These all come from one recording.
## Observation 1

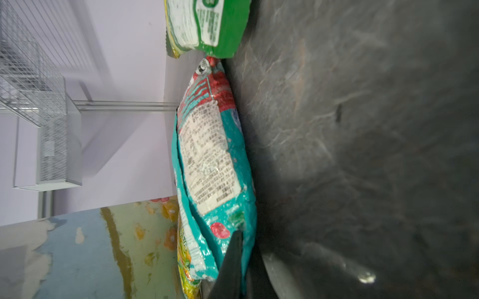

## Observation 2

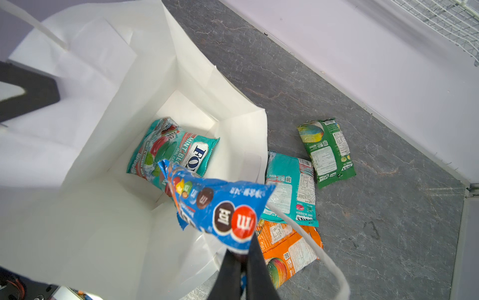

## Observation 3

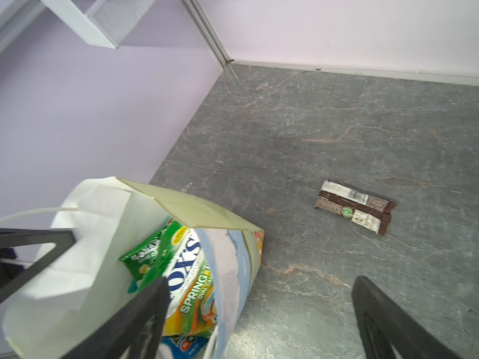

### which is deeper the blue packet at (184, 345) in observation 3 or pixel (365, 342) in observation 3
the blue packet at (184, 345) in observation 3

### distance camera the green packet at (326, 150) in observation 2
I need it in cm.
42.4 centimetres

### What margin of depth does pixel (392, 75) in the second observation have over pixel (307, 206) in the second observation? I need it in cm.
6.1 centimetres

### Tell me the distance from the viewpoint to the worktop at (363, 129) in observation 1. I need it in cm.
5.0 centimetres

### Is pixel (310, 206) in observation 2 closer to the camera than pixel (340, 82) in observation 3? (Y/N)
Y

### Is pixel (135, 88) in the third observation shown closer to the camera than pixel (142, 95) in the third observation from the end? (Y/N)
Y

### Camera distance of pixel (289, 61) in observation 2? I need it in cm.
52.8 centimetres

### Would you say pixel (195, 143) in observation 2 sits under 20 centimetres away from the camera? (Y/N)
N

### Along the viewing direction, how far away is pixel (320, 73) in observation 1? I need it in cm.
6.0 centimetres

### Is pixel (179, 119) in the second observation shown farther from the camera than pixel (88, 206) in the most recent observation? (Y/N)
Y

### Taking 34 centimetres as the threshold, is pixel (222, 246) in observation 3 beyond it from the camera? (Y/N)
N

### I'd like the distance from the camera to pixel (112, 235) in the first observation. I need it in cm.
23.1 centimetres

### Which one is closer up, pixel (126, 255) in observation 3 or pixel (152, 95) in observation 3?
pixel (126, 255) in observation 3

